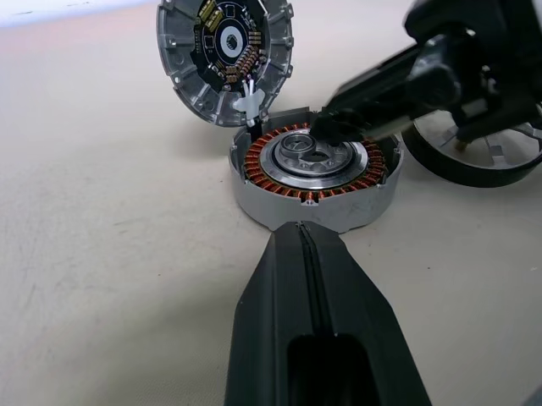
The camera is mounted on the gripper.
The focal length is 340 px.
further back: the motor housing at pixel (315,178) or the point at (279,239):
the motor housing at pixel (315,178)
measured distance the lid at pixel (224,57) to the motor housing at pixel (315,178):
8.6 cm
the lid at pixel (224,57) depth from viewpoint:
18.7 cm
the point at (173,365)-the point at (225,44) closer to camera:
the point at (173,365)
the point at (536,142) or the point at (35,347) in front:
the point at (35,347)
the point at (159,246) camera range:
17.4 cm
